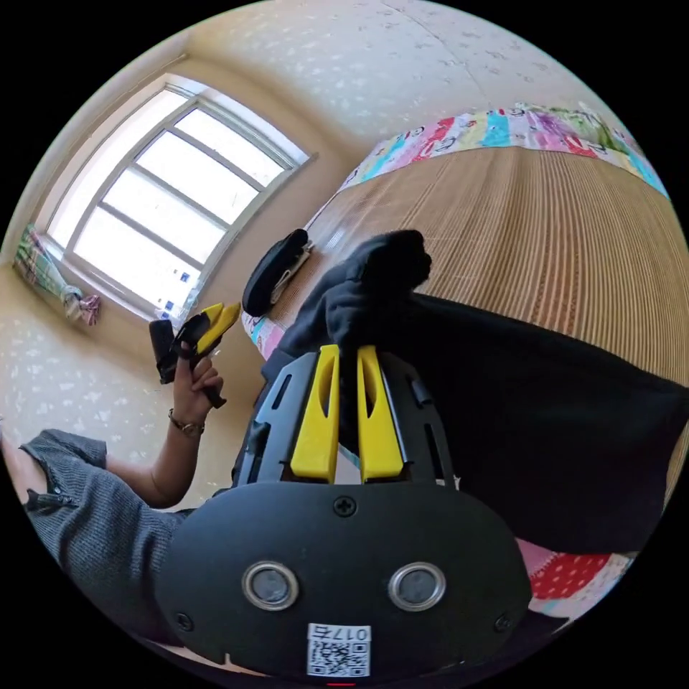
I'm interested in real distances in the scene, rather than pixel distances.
So how far is point (311, 477) from point (200, 293)?
~199.4 centimetres
Point (413, 194) — depth?
~57.6 centimetres
Estimate the camera's range to point (200, 293).
~148.9 centimetres
whats closer to the camera point (184, 281) or point (242, 506)
point (242, 506)
Quick one: depth of point (311, 477)?
~5.9 centimetres
is point (293, 225) further away than 310 centimetres from cam
Yes or no?
no
Please report the distance between the lens and point (280, 451).
~6.4 centimetres
If you measured straight from point (413, 194) to point (184, 281) with a ruler, what would you get?
~190.6 centimetres
